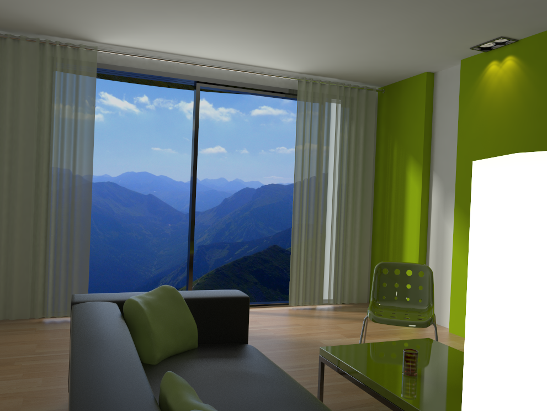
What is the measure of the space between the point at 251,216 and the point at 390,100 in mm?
6292

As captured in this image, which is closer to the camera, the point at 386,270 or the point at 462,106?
the point at 462,106

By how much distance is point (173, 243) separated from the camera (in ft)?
37.1

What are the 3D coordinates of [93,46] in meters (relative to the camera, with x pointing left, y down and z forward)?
(1.76, -1.55, 4.77)

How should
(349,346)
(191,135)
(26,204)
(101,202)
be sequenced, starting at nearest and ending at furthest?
(349,346)
(26,204)
(101,202)
(191,135)

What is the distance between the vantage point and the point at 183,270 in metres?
11.4

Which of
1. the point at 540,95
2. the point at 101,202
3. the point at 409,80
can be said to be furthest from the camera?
the point at 101,202

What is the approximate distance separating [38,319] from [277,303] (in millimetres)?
2481

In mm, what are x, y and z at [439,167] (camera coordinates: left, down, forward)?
(-1728, -400, 5107)

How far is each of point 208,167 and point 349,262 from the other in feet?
21.0

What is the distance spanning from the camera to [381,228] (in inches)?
231

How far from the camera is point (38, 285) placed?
4512 mm

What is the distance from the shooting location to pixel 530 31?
3894mm

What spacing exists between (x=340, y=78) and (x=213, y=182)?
6.34 metres

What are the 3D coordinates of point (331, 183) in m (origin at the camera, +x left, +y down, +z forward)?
(-0.67, -0.25, 5.65)

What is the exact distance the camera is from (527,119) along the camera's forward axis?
3996 mm

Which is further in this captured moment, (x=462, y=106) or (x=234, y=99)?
(x=234, y=99)

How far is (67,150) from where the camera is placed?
459 cm

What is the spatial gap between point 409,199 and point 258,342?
93.9 inches

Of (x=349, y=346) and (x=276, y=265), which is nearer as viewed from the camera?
(x=349, y=346)

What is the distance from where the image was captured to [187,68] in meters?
5.13

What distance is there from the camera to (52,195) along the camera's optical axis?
14.9 ft

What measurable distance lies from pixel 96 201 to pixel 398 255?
24.1ft
